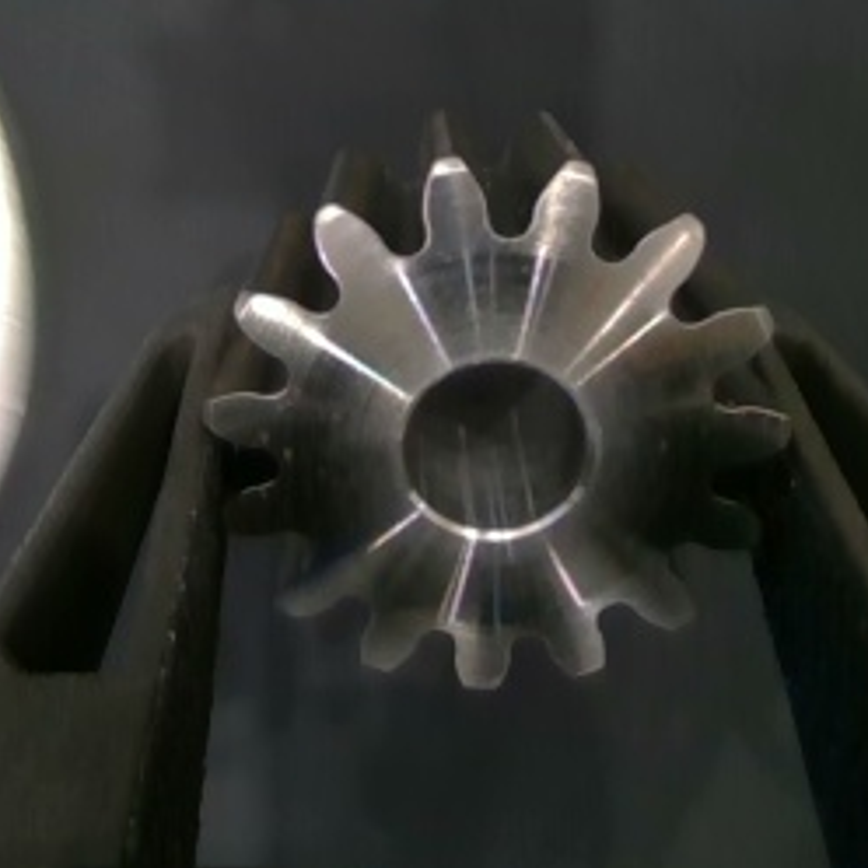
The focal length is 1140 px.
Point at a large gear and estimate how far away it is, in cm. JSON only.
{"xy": [498, 428], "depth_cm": 9.7}
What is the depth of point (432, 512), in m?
0.10
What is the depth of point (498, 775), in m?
0.19
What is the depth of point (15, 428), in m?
0.17
